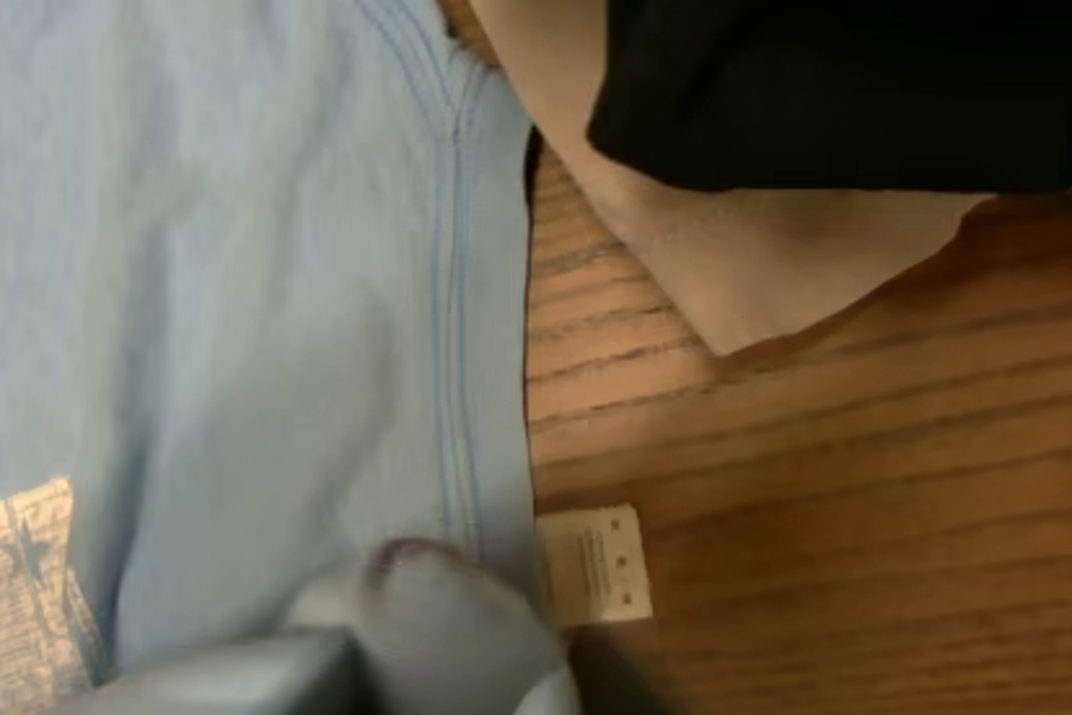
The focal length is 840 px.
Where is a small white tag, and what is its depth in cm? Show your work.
Pixel: (591, 537)
Endpoints: (586, 511), (604, 621)
Apparent span = √((604 - 586)² + (621 - 511)²) = 111 px
Real span ≈ 2.6 cm
Depth = focal length × real span / apparent span = 840 × 2.6 / 111 = 19.7 cm
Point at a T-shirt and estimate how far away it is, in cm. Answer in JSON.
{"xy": [89, 143], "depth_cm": 23.8}
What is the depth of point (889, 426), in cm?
18.3
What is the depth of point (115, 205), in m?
0.235
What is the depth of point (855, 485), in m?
0.184
